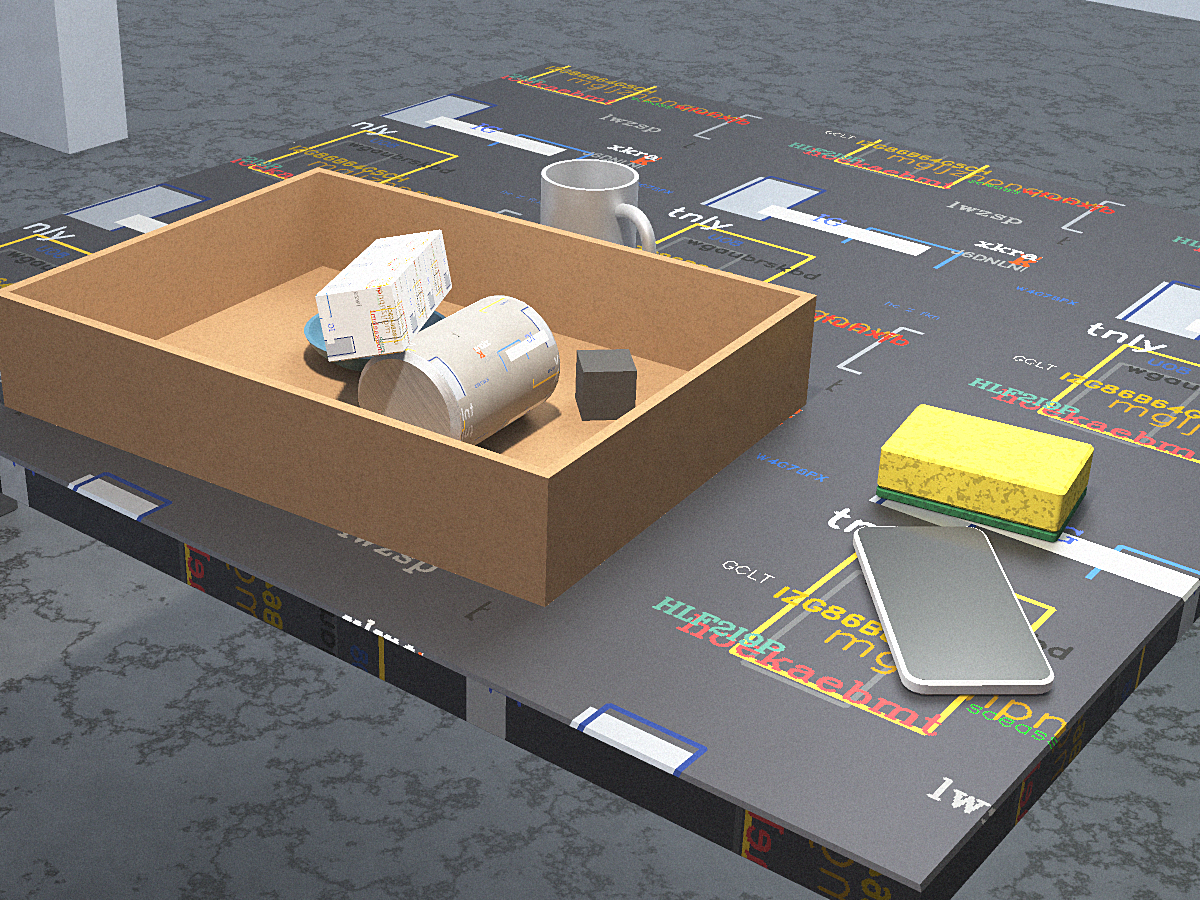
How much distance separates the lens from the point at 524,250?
1239 millimetres

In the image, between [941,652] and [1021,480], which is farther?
[1021,480]

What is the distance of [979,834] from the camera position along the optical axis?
31.52 inches

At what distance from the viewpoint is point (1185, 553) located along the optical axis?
101.7 cm

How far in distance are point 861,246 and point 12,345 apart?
0.655 meters

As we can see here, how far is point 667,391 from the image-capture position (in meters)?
1.004

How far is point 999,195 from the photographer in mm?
1553

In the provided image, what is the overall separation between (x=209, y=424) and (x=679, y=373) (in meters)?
0.321

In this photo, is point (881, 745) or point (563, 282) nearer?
point (881, 745)

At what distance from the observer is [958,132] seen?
417.7 cm

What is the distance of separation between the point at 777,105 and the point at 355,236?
3.129 metres

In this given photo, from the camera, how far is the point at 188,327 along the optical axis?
1.237 m

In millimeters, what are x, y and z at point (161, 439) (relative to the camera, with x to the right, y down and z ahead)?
(-253, -6, 1059)

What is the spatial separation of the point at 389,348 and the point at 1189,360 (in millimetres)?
570

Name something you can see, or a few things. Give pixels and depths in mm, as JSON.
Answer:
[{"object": "phone", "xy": [950, 612], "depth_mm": 937}, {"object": "block", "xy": [605, 384], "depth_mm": 1122}]

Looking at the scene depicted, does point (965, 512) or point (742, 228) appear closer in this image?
point (965, 512)

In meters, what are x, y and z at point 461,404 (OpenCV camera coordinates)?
(-0.078, -0.026, 1.032)

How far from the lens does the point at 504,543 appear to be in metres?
0.942
